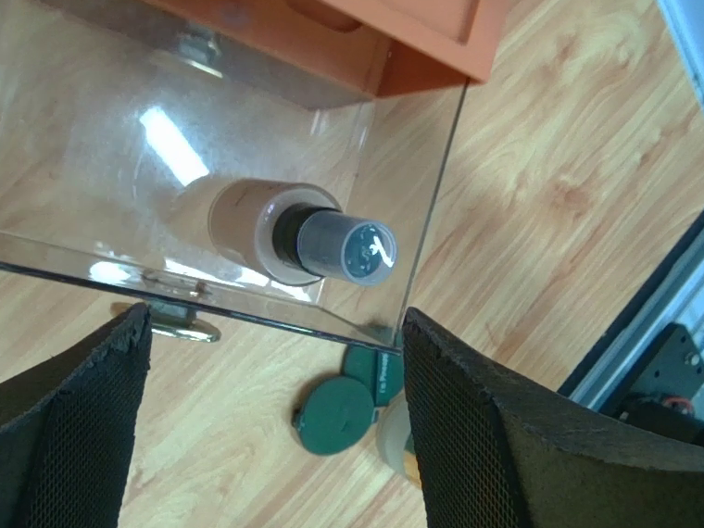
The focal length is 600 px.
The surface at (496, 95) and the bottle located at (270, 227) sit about 267 millimeters from each other.
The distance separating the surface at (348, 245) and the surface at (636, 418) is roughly 413 millimeters.
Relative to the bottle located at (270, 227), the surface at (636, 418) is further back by 296 millimeters.
